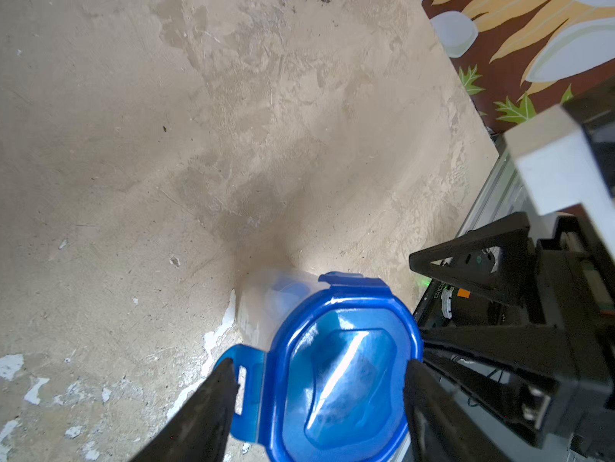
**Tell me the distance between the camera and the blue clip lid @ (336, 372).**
Looks like 4.6 inches.

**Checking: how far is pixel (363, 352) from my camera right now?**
Depth: 4.7 inches.

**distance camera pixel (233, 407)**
The depth is 3.7 inches.

